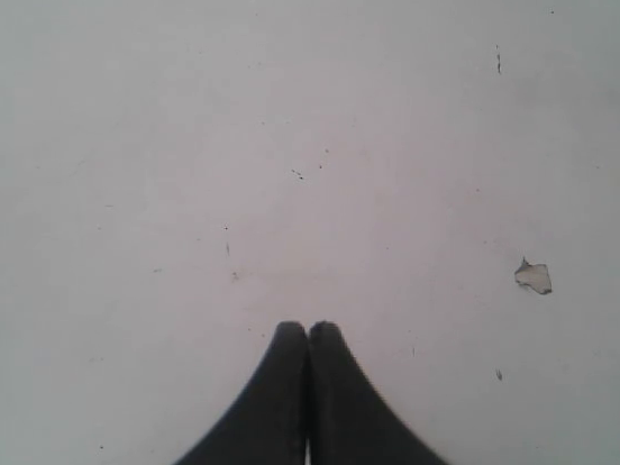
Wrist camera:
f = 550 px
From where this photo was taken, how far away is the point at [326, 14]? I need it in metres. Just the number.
0.444

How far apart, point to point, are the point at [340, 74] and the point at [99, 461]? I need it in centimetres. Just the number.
29.1

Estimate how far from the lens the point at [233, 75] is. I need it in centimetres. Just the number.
36.8

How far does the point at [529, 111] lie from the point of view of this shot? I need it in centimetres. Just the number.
41.5

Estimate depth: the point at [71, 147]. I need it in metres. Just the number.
0.298

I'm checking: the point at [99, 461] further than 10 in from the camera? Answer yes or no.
no

